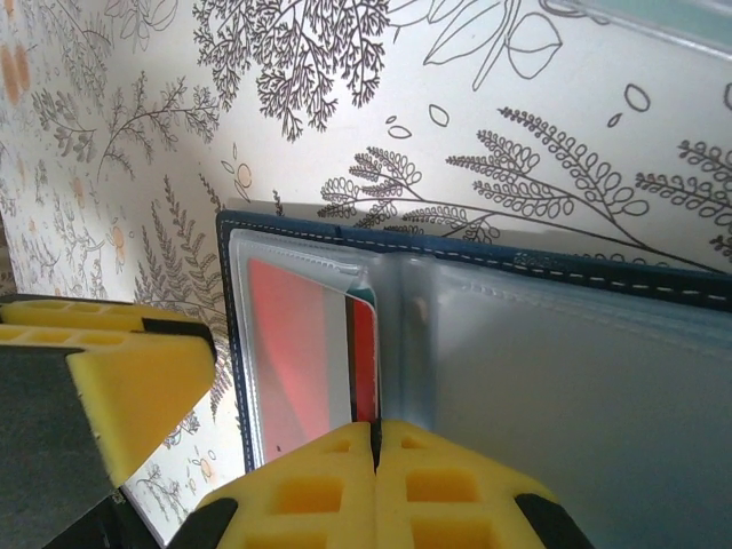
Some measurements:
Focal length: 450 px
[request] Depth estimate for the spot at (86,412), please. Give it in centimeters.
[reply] Somewhere near 10.3 cm.
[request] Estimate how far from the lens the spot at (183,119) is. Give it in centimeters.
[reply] Approximately 15.6 cm.
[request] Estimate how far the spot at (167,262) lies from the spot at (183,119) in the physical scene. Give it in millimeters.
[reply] It comes to 63 mm.
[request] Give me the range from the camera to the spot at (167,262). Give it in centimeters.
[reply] It's about 18.9 cm away.
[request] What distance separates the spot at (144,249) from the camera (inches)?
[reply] That's 8.0 in.
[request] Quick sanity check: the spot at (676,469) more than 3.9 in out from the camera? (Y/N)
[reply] N.
